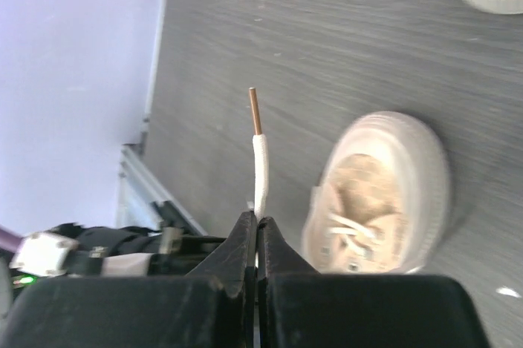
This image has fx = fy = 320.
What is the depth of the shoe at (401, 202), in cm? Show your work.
Actual size: about 10.2 cm
Edge pixels: (319, 183), (447, 213)
Apparent size = sqrt((447 - 319)^2 + (213 - 183)^2) = 131 px
Distance from the camera = focal length * actual size / apparent size = 320 * 10.2 / 131 = 24.9 cm
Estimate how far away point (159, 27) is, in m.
0.550
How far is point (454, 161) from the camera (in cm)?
24.6
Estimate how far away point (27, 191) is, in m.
0.618
